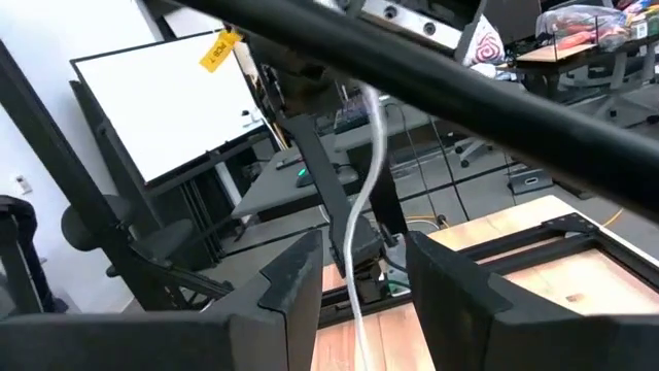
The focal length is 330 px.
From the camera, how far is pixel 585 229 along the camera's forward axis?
0.542 meters

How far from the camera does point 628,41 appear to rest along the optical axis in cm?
168.2

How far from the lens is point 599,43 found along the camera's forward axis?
170.3 centimetres

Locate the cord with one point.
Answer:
(362, 196)

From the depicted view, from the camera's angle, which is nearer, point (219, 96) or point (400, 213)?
point (400, 213)

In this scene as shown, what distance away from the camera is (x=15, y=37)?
2299mm

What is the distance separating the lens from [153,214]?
2400 mm

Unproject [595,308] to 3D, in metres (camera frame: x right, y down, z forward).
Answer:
(0.342, 0.160, 0.433)

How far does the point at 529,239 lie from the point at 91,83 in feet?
8.678

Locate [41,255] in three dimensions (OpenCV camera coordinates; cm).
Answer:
(-198.3, 46.0, 221.9)

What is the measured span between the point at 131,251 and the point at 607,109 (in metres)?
3.509

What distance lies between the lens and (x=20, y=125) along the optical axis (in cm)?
46.7

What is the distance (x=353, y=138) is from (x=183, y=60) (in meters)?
2.354

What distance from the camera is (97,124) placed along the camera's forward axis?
2474 millimetres

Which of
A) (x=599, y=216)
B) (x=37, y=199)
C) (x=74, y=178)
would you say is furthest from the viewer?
(x=37, y=199)

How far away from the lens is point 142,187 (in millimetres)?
2375

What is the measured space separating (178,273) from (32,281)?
0.343 metres

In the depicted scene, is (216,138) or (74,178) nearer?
(74,178)
